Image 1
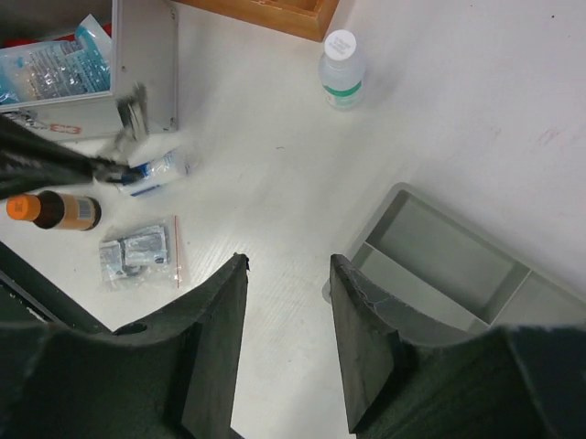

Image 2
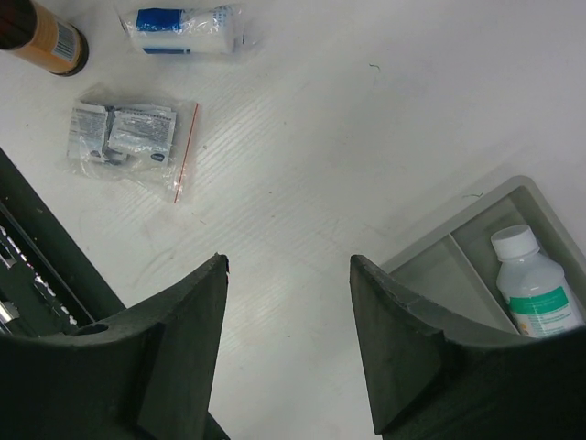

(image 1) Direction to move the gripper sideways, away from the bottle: right.
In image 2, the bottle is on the right.
